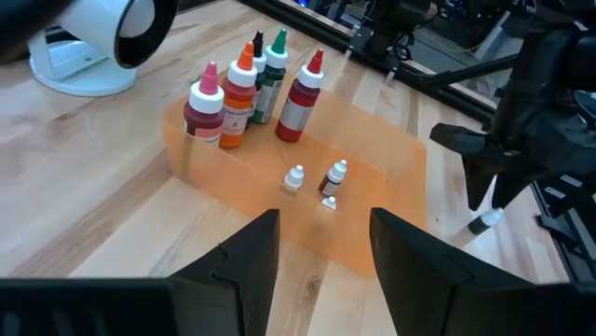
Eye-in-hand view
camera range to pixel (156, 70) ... 40.8 centimeters
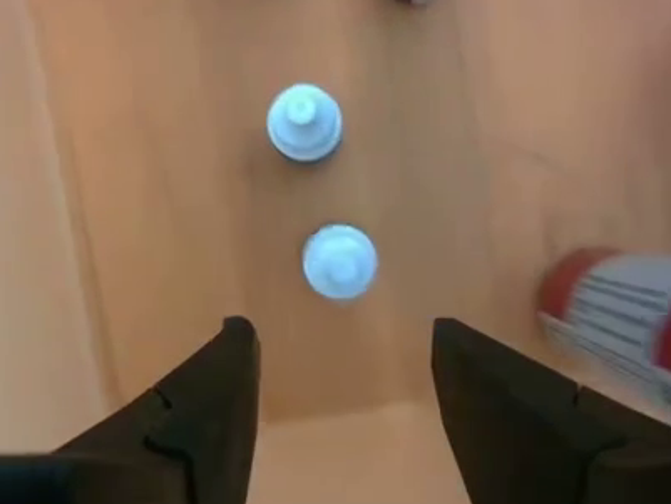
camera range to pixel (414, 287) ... 16.6 centimeters
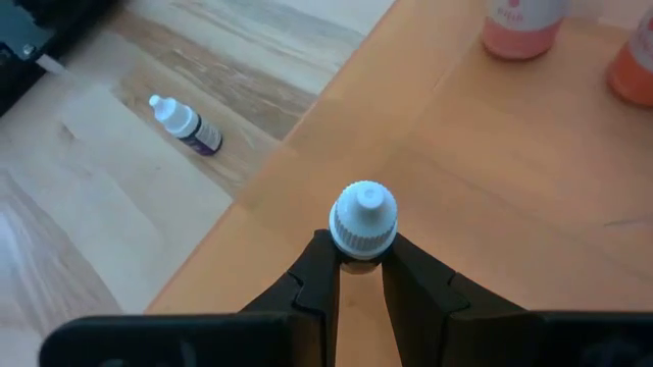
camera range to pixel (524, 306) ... 13.0 centimeters
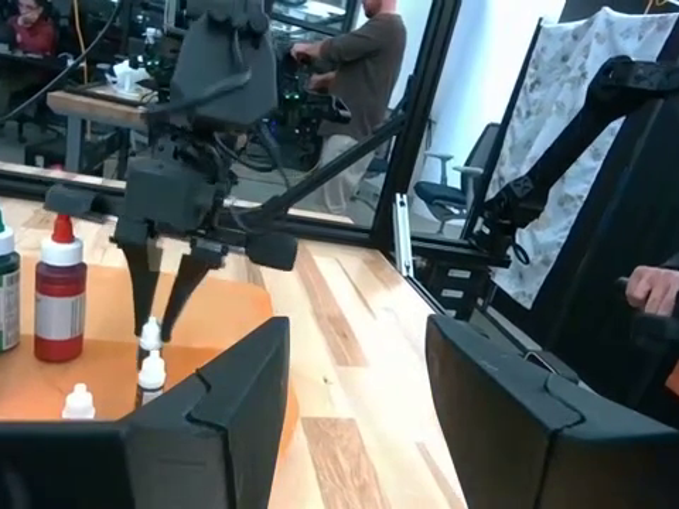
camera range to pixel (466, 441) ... 8.3 centimeters
